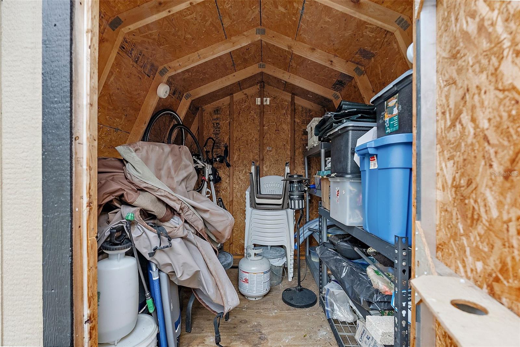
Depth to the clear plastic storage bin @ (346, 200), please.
1.41 m
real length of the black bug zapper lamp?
1.07 m
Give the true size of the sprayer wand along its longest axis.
0.59 m
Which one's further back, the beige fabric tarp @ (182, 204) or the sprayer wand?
the beige fabric tarp
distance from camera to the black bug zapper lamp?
2.12 m
